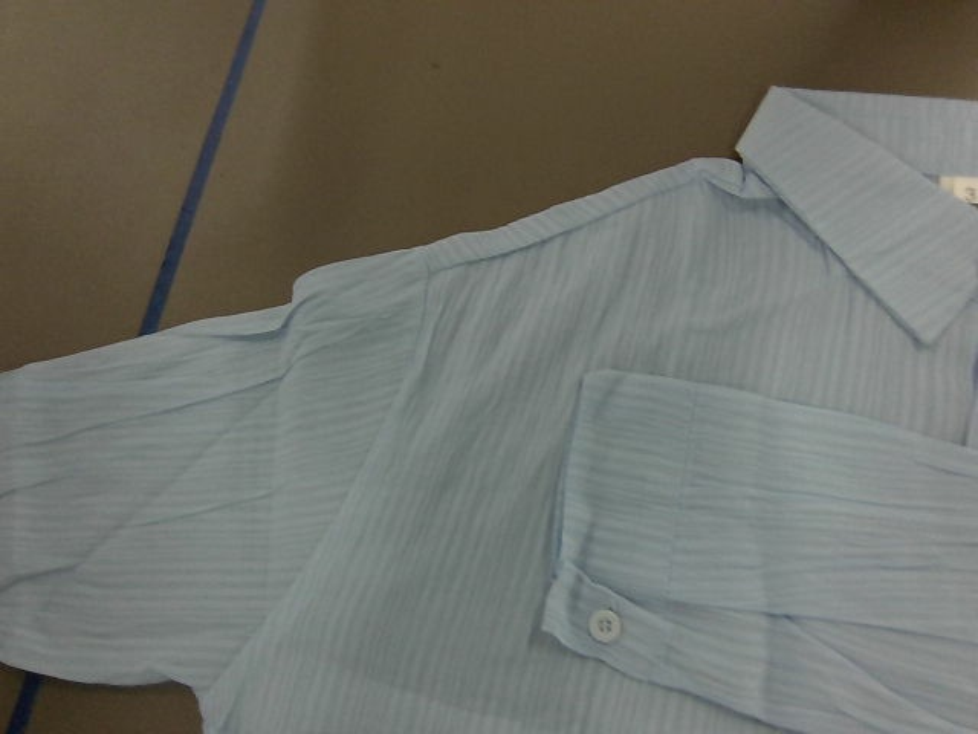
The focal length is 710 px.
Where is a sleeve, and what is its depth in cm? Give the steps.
Position in the image: (181, 462)
Edges: (213, 318), (213, 676)
Apparent size = 676 - 318 = 358 px
Physical size ≈ 16.7 cm
Depth = focal length × physical size / apparent size = 710 × 16.7 / 358 = 33.1 cm
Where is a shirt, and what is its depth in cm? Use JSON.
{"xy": [616, 462], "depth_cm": 29.8}
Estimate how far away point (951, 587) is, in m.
0.26
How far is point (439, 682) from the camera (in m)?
0.28
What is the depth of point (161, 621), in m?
0.32
